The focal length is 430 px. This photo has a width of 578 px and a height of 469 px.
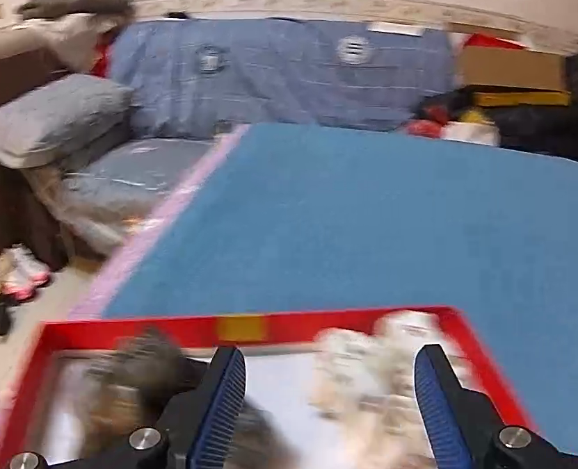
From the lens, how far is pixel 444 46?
1459 mm

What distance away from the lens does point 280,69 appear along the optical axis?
61.98 inches

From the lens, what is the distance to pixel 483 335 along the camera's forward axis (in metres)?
0.279

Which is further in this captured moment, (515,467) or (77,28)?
(77,28)

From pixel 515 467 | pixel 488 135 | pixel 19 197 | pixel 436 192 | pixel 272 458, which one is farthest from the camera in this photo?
pixel 19 197

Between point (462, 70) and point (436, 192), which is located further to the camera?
point (462, 70)

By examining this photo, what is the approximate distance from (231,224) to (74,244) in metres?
1.339

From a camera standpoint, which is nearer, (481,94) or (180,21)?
(481,94)

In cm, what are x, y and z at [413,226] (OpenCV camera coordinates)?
(12.1, -0.8, 40.7)

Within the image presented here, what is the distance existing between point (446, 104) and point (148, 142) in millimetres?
1140

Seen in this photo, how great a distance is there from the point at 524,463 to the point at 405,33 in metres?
1.737

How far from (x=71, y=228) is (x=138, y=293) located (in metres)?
1.293

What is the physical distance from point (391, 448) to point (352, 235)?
0.771 feet

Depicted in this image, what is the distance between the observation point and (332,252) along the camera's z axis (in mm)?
367

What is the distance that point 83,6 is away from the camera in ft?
5.137

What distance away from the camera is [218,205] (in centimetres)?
43.2

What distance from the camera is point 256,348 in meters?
0.257

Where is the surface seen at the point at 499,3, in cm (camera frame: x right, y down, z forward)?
(88.3, -101.6, 149.5)

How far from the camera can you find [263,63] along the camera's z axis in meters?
1.586

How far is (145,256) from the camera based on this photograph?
0.353 m

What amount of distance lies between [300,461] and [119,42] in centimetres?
200.5

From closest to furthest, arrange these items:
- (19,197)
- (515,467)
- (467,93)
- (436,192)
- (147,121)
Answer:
(515,467), (436,192), (467,93), (19,197), (147,121)

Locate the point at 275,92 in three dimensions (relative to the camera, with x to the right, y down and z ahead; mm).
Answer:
(-57, -544, 1584)
